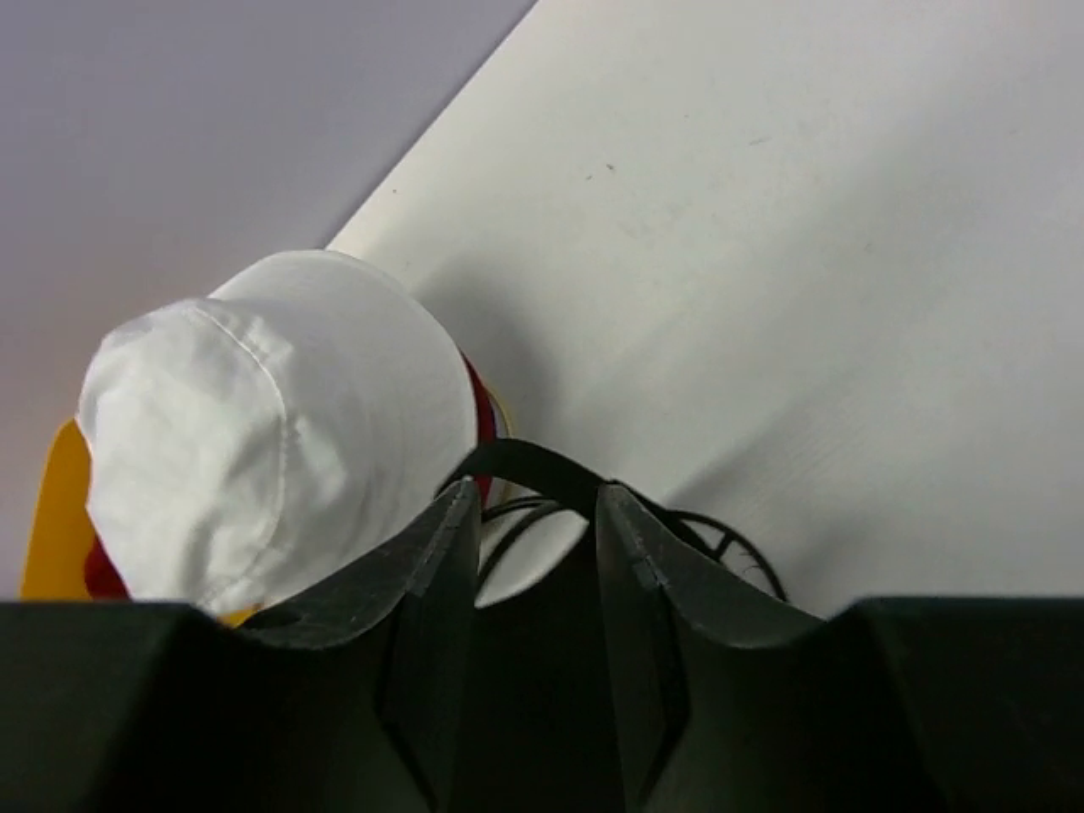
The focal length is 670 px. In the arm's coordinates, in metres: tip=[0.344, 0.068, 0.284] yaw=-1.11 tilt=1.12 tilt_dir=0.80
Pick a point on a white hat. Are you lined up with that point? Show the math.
White hat: at (273, 422)
Where the gripper would land if lowered straight down: (803, 498)
Offset right in the picture: about -0.184 m
Offset up in the picture: about 0.032 m
Picture right, in the arm's axes = (cos(yaw), sin(yaw)) = (cos(-1.11), sin(-1.11)) = (0.445, -0.896)
Picture up, in the arm's axes = (-sin(yaw), cos(yaw)) = (0.896, 0.445)
Move = offset right * picture right + offset up * picture up = -0.184 * (0.445, -0.896) + 0.032 * (0.896, 0.445) = (-0.053, 0.179) m
New position = tip + move = (0.344, 0.068) + (-0.053, 0.179) = (0.291, 0.247) m
Distance to move = sqrt((-0.053)^2 + 0.179^2) = 0.187 m
Lined up (within 0.02 m)? 0.187 >= 0.02, so no
